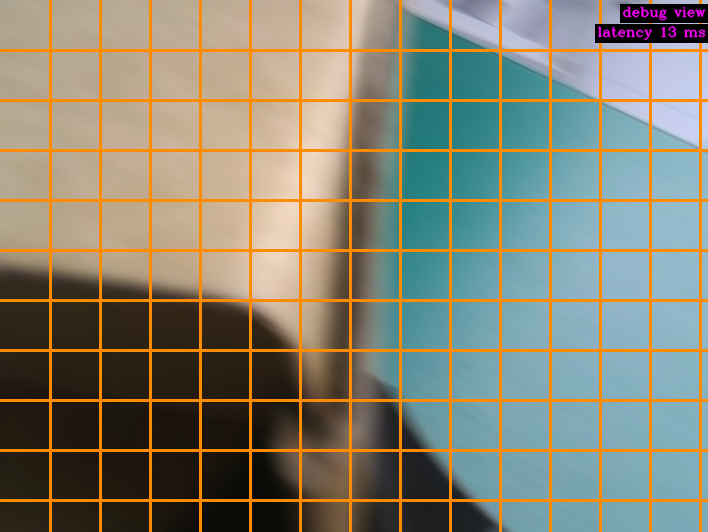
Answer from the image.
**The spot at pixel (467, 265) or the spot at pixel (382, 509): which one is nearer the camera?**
spot at pixel (382, 509)

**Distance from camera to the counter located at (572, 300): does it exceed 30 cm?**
Yes

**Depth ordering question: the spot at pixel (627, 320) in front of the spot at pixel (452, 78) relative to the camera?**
Yes

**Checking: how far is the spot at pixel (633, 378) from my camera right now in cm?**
35

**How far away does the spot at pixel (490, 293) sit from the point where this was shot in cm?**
38

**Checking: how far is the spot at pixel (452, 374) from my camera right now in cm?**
33

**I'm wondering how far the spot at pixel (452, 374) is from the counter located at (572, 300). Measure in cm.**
10

